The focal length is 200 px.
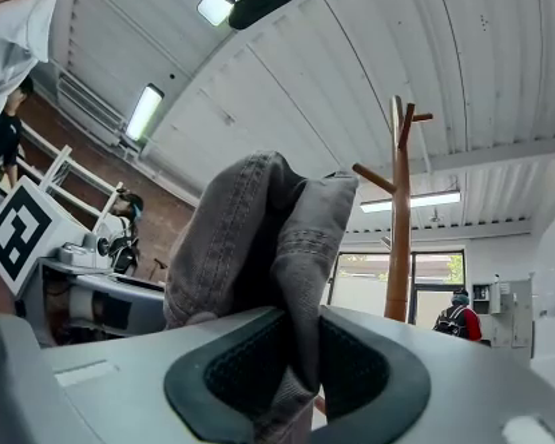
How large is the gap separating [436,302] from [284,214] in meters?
4.38

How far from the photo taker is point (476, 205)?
2219 millimetres

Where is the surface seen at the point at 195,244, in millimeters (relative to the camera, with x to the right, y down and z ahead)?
(-47, 13, 114)

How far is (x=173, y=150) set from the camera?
3.22 metres

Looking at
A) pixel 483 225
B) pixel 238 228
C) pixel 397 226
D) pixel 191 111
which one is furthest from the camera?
pixel 483 225

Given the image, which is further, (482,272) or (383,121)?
(482,272)

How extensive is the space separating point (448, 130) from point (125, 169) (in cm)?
493.4

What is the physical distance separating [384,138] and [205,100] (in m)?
2.07

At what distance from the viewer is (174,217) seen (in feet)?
13.42

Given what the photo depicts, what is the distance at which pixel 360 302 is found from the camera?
12.681ft

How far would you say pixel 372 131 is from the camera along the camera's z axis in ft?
6.00

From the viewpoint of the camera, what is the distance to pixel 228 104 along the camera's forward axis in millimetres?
2073

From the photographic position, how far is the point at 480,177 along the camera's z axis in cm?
175.2

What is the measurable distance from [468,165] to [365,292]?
315.0cm

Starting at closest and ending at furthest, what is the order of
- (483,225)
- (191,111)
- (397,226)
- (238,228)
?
(238,228)
(397,226)
(191,111)
(483,225)

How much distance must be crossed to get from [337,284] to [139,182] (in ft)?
15.26

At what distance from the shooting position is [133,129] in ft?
7.49

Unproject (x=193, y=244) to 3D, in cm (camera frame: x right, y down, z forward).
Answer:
(-4.9, 1.3, 11.4)

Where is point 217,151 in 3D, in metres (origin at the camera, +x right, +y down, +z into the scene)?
(-0.932, -1.059, 2.949)

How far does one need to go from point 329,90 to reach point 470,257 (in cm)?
364.2

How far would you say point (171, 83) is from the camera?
1944mm

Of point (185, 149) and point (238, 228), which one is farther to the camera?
point (185, 149)

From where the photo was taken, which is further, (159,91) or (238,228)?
(159,91)
